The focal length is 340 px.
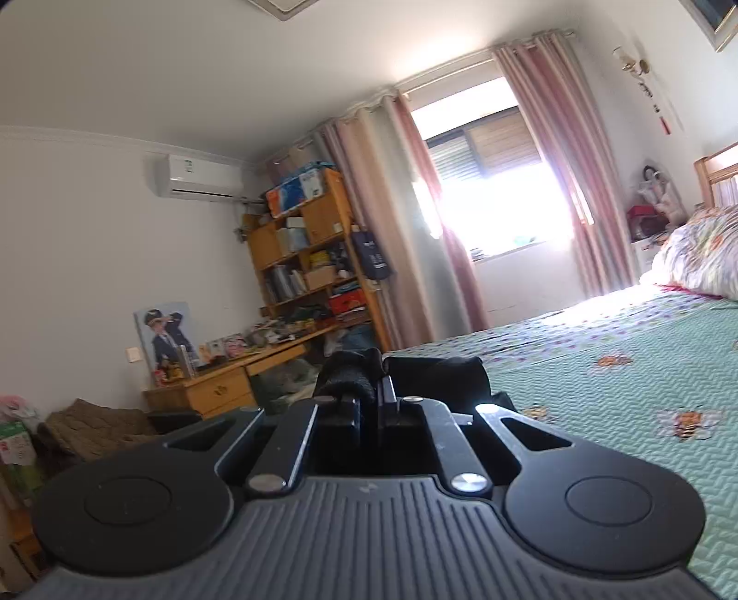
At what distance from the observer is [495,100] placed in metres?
2.495

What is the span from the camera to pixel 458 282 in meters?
2.584

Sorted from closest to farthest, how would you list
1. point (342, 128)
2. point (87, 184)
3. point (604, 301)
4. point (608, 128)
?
point (604, 301)
point (87, 184)
point (608, 128)
point (342, 128)

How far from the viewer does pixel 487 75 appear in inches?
91.30

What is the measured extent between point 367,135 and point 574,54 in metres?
2.009

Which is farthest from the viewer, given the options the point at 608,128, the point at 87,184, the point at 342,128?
the point at 342,128

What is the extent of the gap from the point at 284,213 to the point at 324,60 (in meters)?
1.303

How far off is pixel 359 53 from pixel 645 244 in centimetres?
244.9

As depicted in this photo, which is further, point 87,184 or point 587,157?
point 587,157

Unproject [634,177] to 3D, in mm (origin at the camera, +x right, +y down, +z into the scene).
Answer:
(1996, -934, 1912)

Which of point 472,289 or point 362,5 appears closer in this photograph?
point 362,5

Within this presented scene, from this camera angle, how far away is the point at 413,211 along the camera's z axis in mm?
2676

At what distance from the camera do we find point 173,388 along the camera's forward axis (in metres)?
1.536

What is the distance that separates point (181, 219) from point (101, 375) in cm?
134.6

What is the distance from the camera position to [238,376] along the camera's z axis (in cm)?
182.0

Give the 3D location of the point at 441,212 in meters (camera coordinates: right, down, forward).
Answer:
(0.551, -0.697, 2.589)

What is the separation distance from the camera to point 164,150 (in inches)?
88.17

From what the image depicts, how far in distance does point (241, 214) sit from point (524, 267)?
8.185ft

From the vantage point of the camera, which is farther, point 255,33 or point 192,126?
point 192,126

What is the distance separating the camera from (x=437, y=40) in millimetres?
2065

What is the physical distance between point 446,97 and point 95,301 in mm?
3020

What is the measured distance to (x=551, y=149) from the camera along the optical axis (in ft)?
7.075

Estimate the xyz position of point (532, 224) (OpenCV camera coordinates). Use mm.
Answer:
(1279, -611, 2479)
